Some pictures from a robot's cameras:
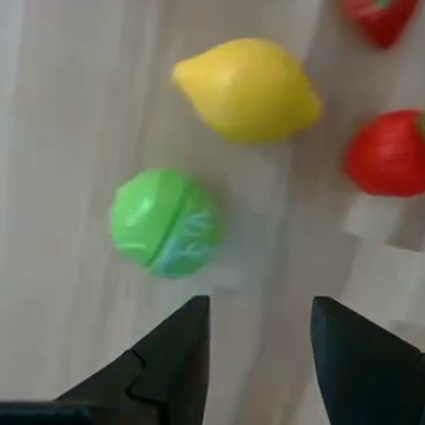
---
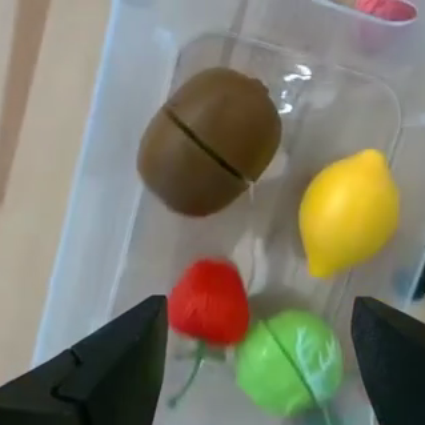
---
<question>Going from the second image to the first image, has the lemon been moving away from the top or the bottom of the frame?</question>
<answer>the bottom</answer>
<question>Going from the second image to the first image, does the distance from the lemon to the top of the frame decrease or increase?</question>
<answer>decrease</answer>
